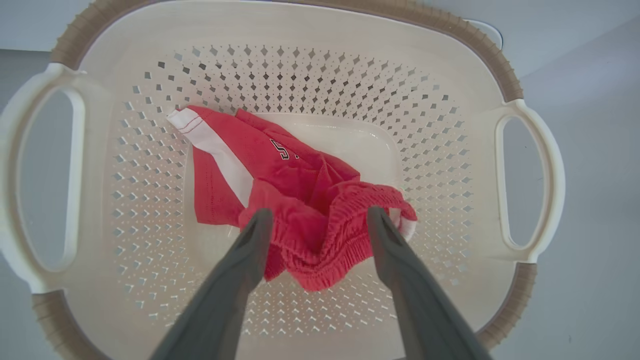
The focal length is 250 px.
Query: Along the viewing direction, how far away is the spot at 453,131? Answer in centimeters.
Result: 18.4
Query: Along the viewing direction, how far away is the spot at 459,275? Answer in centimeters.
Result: 16.8
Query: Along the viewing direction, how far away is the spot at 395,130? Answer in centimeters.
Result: 23.5
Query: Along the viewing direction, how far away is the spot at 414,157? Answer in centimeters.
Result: 22.2
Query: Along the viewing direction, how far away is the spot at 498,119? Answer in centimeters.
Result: 15.2
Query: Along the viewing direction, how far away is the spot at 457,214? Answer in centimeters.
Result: 18.1
